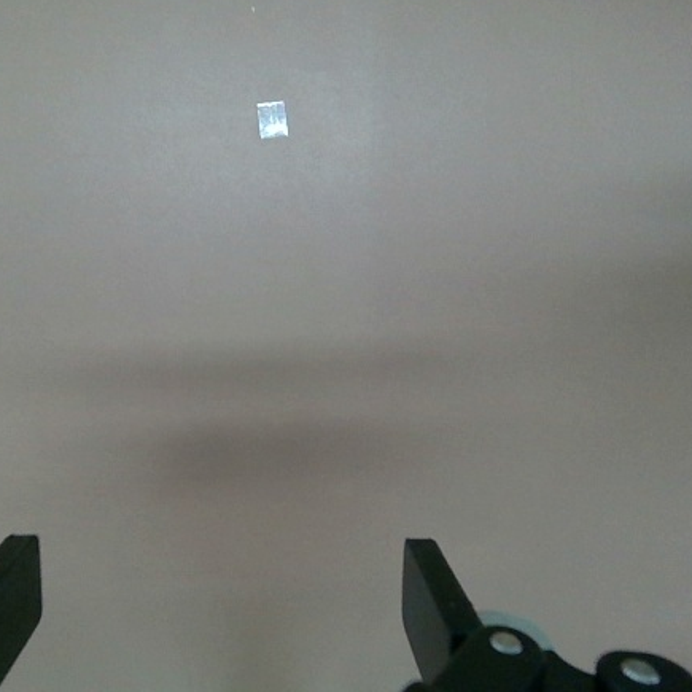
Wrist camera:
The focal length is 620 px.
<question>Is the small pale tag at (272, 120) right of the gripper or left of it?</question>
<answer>Right.</answer>
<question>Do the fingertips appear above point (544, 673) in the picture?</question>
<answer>Yes.</answer>
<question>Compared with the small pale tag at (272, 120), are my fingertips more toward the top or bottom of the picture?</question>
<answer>Bottom.</answer>
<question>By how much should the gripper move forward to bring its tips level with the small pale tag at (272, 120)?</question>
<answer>0.382m.</answer>
